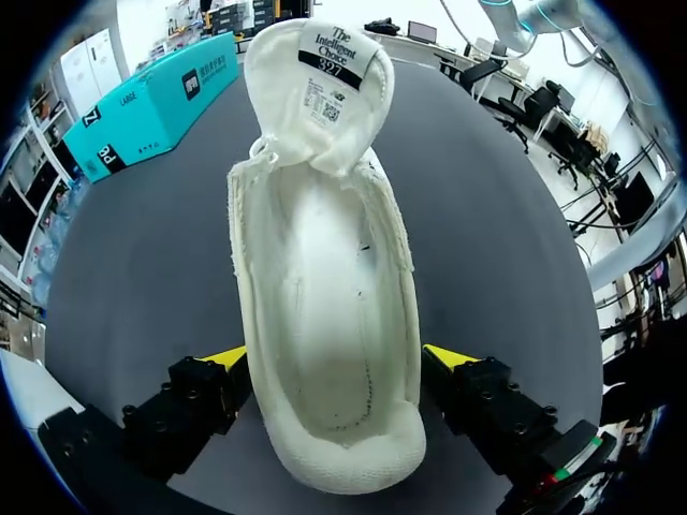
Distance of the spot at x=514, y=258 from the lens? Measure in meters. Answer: 0.207 meters
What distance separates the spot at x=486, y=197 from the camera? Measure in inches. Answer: 9.6 inches
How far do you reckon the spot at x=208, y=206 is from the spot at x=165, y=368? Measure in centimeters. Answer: 17.1 centimeters
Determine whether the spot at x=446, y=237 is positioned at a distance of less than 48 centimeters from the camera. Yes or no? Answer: yes
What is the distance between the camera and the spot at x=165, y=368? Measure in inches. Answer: 5.4 inches
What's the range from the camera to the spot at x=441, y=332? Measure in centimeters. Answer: 16.9 centimeters
